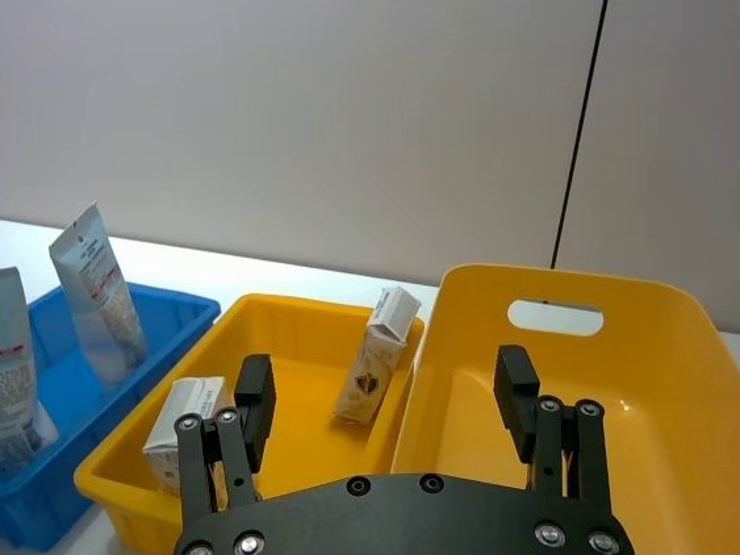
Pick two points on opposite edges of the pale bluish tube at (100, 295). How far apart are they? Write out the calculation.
Actual size ≈ 5.1 cm
Edge pixels: (68, 307), (128, 286)
Apparent size = √((128 − 68)² + (307 − 286)²) = 64 px
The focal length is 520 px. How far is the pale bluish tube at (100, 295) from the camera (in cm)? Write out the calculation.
Distance = focal length × actual size ÷ apparent size = 520 × 5.1 ÷ 64 = 41.4 cm
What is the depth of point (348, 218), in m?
0.626
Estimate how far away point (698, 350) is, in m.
0.378
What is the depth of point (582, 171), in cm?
49.8
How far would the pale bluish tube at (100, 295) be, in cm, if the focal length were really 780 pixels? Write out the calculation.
Distance = focal length × actual size ÷ apparent size = 780 × 5.1 ÷ 64 = 62.2 cm
